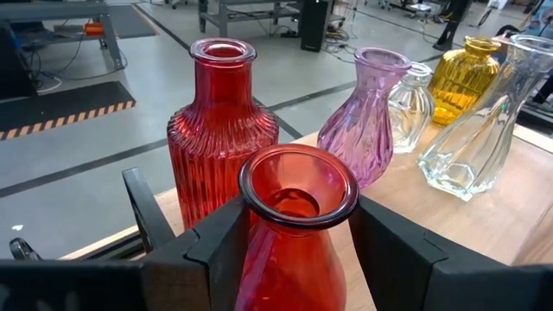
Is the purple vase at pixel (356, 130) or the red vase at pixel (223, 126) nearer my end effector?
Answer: The red vase.
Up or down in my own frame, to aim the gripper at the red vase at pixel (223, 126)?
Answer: Up.
